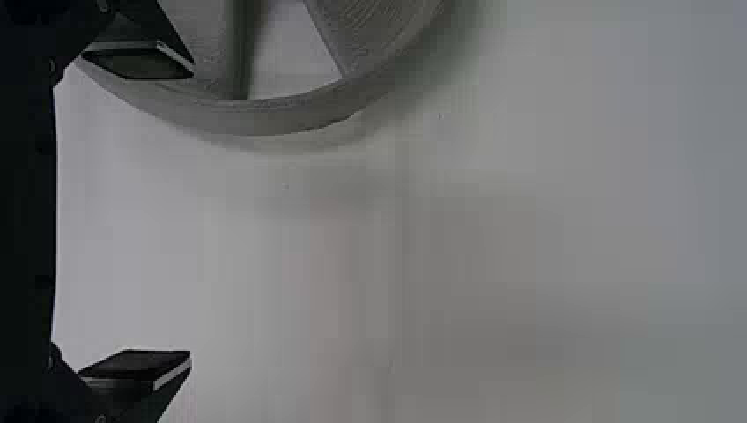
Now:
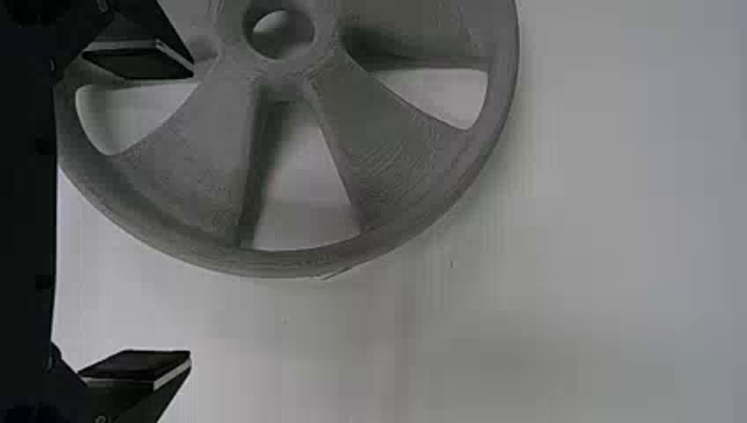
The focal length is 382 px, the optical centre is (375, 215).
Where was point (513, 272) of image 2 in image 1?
[499, 119]
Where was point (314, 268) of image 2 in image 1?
[305, 111]
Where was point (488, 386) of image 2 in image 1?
[486, 228]
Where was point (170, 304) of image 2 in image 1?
[173, 180]
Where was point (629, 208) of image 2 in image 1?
[606, 50]
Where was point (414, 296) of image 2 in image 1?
[406, 151]
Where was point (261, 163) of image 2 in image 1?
[244, 38]
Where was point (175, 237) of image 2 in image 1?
[168, 93]
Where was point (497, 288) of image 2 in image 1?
[485, 135]
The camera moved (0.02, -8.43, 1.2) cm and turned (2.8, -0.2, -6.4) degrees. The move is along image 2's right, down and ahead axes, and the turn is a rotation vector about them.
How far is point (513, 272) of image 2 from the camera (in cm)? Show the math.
Same point in image 1: (499, 119)
Lens distortion: small
Corrected for the turn = (499, 119) rotated by (-2.8, 0.2, 6.4) degrees = (508, 153)
Shift in y = 153 - 272 = -119 px
Pixels from centre = 153 - 215 = -62 px
Depth = (focal length · move down - pixels from centre · move ahead) / shift = (382 · (-8.43) - (-62) · 1.2) / (-119) = (-3220.26 - (-74.4)) / (-119) = -3145.86 / (-119) = 26.4 cm
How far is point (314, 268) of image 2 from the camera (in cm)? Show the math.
Same point in image 1: (305, 111)
Lens distortion: small
Corrected for the turn = (305, 111) rotated by (-2.8, 0.2, 6.4) degrees = (318, 124)
Shift in y = 124 - 268 = -144 px
Pixels from centre = 124 - 215 = -91 px
Depth = (focal length · move down - pixels from centre · move ahead) / shift = (382 · (-8.43) - (-91) · 1.2) / (-144) = (-3220.26 - (-109.2)) / (-144) = -3111.06 / (-144) = 21.6 cm
